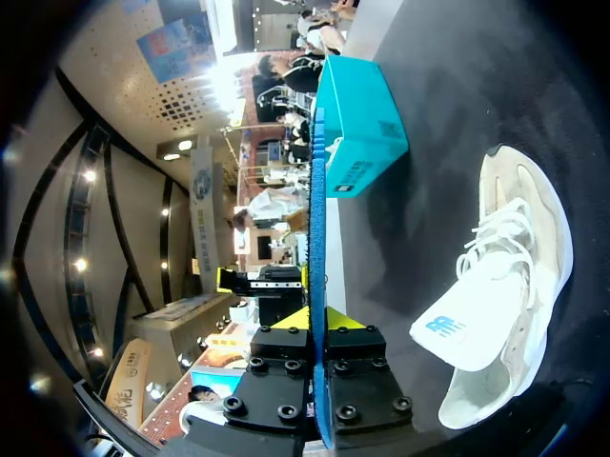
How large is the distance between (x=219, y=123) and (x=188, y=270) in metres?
5.972

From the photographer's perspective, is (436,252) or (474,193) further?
(436,252)

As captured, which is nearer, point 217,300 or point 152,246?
point 152,246

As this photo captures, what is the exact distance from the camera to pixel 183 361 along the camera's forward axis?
326.6 cm

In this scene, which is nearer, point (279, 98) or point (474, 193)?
point (474, 193)

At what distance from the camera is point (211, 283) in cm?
704.1

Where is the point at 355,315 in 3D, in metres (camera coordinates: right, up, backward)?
(0.147, -0.328, -0.754)

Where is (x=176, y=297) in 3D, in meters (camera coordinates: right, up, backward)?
(-5.736, -2.561, -6.343)

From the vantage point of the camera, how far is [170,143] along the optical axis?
5141 millimetres

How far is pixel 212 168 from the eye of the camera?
601.6 cm

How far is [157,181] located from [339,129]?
309.48 inches

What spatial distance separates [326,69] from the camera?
1.347 ft

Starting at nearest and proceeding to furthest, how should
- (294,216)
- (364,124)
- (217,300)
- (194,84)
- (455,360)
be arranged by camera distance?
(455,360) → (364,124) → (294,216) → (194,84) → (217,300)

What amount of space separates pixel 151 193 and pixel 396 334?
25.702ft

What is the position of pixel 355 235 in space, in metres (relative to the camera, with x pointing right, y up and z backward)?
(0.134, -0.005, -0.711)

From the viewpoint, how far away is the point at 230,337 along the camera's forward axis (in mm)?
4398

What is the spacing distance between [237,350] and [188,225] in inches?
227.67

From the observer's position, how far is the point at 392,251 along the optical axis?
462 mm

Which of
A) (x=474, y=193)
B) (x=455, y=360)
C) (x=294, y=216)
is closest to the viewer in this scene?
(x=455, y=360)

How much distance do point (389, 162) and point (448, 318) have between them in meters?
0.390

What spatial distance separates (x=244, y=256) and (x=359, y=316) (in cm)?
666.7

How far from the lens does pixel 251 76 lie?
4.350m

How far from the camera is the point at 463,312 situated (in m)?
0.095
